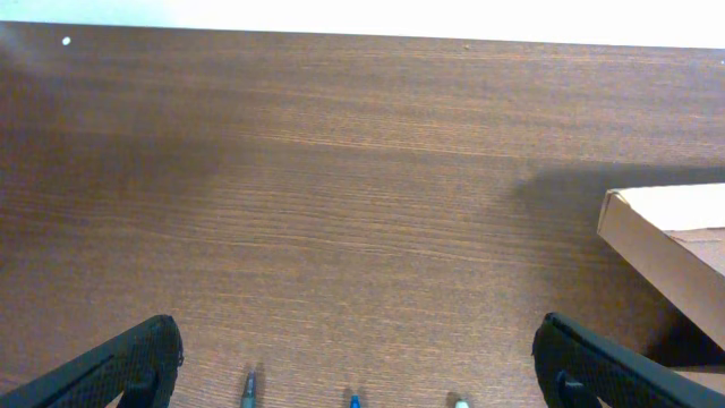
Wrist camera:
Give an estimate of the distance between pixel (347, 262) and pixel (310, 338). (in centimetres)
6.8
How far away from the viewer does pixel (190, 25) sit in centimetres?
42.8
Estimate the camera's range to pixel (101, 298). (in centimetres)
31.3
